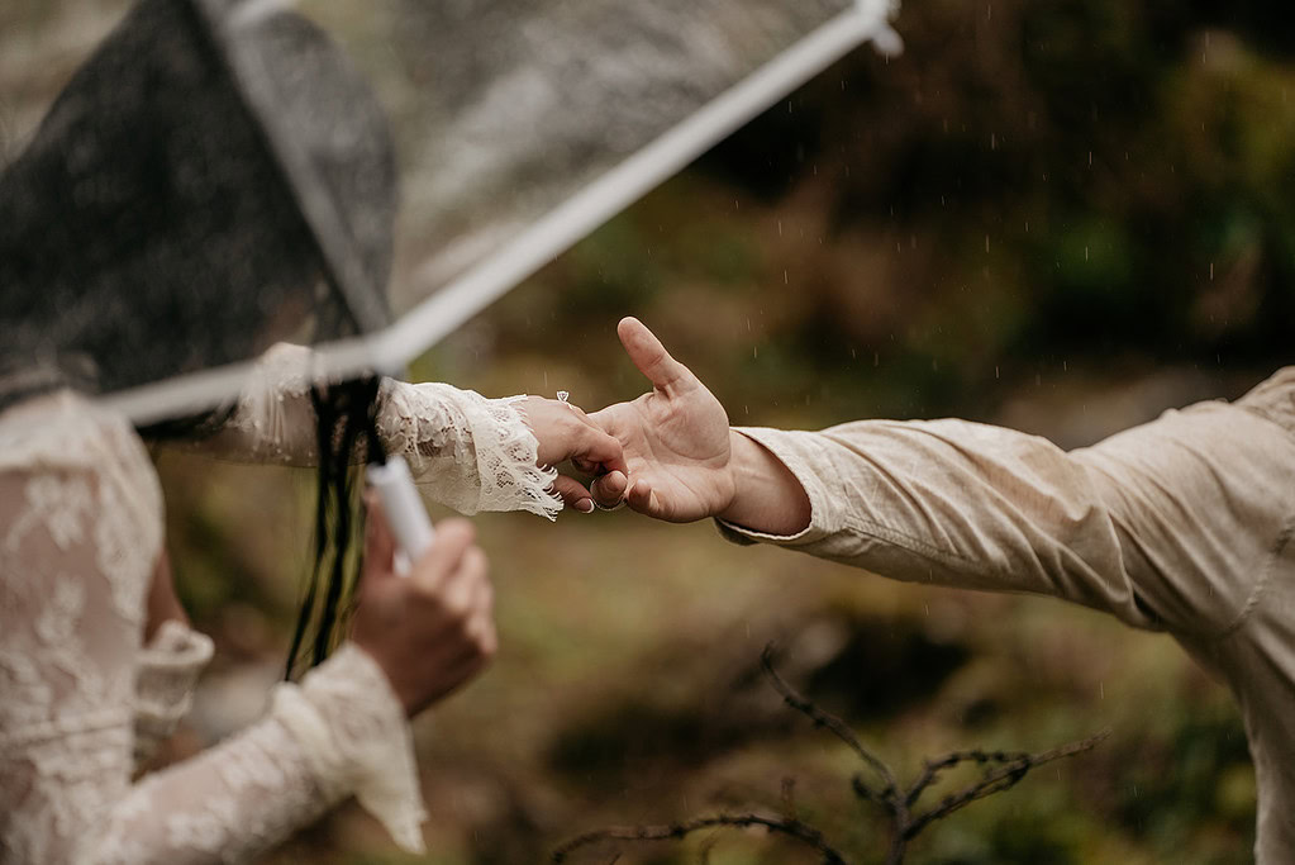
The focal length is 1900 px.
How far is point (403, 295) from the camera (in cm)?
103.5
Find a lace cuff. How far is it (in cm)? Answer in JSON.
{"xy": [357, 740], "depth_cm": 109.0}
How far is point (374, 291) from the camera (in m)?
1.017
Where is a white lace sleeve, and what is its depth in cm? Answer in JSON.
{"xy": [408, 426], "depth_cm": 106.9}
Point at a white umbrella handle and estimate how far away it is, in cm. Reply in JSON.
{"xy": [401, 511], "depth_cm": 108.6}
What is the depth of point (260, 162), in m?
0.978
